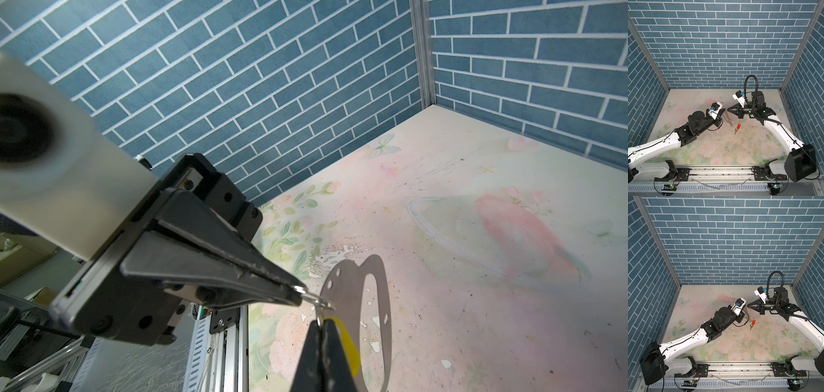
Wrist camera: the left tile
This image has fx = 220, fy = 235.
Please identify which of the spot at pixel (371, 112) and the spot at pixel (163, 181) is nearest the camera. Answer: spot at pixel (163, 181)
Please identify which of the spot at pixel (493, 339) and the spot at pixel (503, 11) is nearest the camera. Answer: spot at pixel (493, 339)
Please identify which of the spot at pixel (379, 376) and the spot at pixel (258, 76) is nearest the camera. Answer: spot at pixel (379, 376)
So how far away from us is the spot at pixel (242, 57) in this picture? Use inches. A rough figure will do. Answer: 22
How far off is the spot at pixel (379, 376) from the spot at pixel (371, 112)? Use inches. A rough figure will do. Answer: 27
